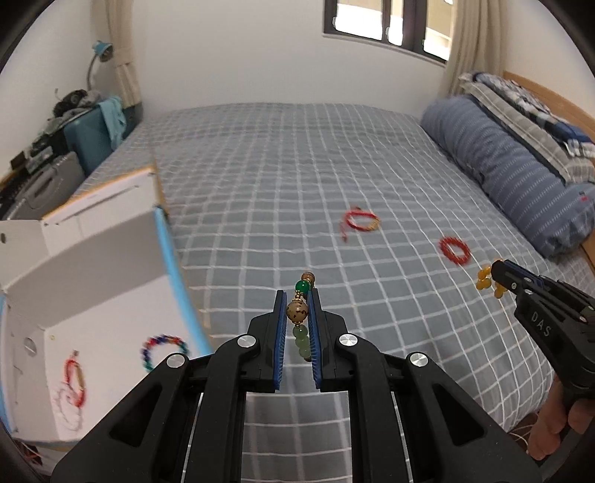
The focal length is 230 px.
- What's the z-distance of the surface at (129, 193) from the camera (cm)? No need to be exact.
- 39cm
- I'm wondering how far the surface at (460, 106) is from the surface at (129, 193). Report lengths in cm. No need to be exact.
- 118cm
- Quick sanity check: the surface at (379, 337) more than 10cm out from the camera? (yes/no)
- yes
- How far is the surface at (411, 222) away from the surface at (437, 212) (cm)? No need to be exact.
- 11cm
